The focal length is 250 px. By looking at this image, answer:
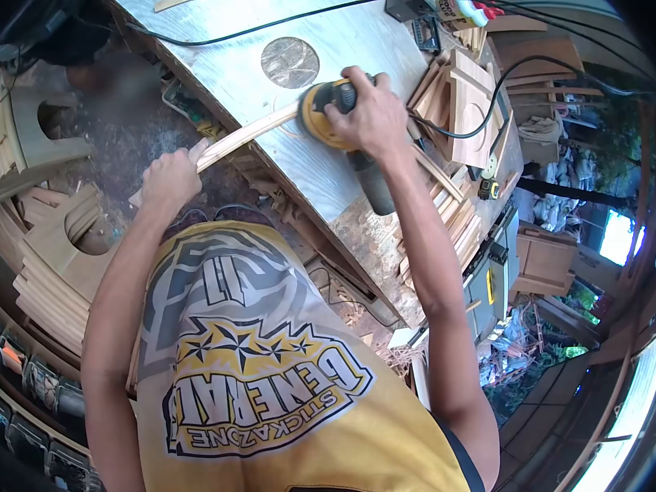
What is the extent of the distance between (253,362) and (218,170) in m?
1.086

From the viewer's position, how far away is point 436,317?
0.324 meters

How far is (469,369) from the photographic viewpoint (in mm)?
237

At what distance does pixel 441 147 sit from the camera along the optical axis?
515mm

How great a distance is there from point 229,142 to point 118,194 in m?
0.954

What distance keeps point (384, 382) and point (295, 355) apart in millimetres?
101

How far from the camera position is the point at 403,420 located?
0.606 feet

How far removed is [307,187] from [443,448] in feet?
1.488

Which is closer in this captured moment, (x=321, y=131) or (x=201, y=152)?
(x=201, y=152)

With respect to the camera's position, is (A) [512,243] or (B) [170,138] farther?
(A) [512,243]

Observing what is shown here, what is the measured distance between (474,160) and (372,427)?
1.783ft

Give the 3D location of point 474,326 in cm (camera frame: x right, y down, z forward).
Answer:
(75.8, 40.3, 110.0)

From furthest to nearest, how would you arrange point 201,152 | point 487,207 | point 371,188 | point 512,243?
point 512,243 > point 487,207 > point 371,188 > point 201,152

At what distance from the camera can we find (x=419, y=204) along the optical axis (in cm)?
30.5

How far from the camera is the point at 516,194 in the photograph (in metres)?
3.174

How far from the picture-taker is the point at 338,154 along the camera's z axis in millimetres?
475

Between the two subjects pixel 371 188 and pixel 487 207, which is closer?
pixel 371 188

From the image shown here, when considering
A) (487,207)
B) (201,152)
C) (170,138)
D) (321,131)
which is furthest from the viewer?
(170,138)

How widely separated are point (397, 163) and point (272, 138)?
0.230 metres

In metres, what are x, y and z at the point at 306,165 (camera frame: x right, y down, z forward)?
(-0.039, -0.151, 0.456)

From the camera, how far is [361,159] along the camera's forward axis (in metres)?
0.407

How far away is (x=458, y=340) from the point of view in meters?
0.267

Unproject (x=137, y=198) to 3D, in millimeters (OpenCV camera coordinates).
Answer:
(-287, -77, 298)
